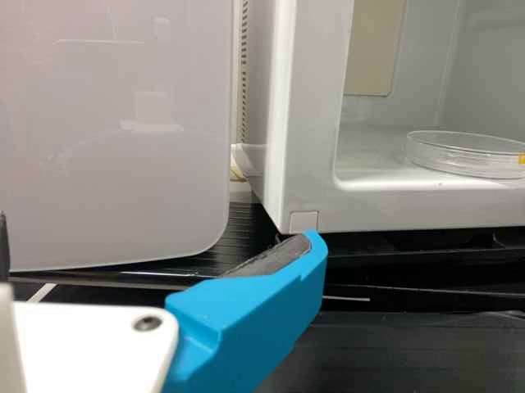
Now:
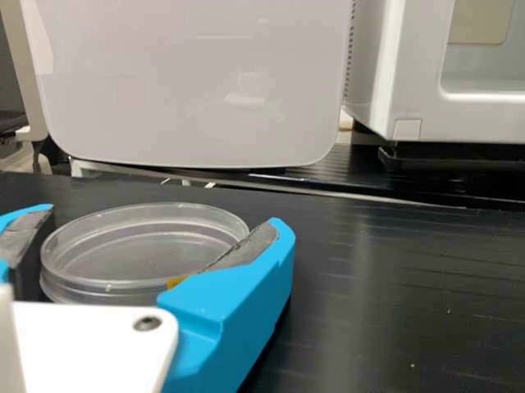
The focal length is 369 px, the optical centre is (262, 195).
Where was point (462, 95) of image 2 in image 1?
[358, 183]
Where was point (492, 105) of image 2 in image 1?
[389, 193]
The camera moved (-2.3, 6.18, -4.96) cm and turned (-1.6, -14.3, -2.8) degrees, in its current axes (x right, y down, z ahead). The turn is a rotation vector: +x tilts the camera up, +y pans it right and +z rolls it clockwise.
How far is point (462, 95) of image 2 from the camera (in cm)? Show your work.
Same point in image 1: (358, 183)
Lens distortion: small
Without the rotation = (358, 183) rotated by (1.6, 14.3, 2.8) degrees = (467, 178)
Shift in y = 178 − 95 = 83 px
Pixels from centre = 178 − 195 = -17 px
Depth = (focal length × move down − pixels from centre × move ahead) / shift = (369 × 6.18 − (-17) × (-4.96)) / 83 = (2280.42 − 84.32) / 83 = 2196.1 / 83 = 26.5 cm
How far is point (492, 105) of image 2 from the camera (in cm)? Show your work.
Same point in image 1: (389, 193)
Lens distortion: small
Without the rotation = (389, 193) rotated by (1.6, 14.3, 2.8) degrees = (505, 191)
Shift in y = 191 − 105 = 86 px
Pixels from centre = 191 − 195 = -4 px
Depth = (focal length × move down − pixels from centre × move ahead) / shift = (369 × 6.18 − (-4) × (-4.96)) / 86 = (2280.42 − 19.84) / 86 = 2260.58 / 86 = 26.3 cm
